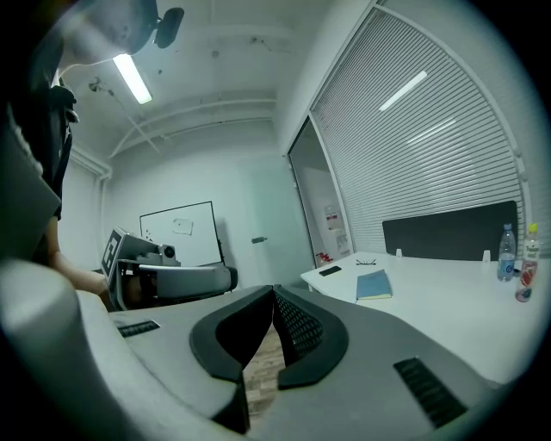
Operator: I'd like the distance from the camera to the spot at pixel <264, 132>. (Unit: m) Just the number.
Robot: 2.34
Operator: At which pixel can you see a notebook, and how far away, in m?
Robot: <375, 286>, 0.46 m
